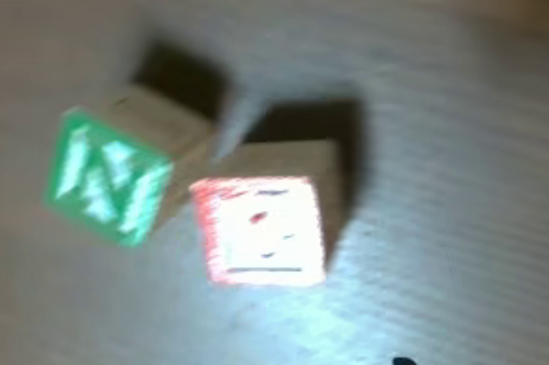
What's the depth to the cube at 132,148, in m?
0.151 m
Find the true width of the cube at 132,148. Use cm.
3.6 cm
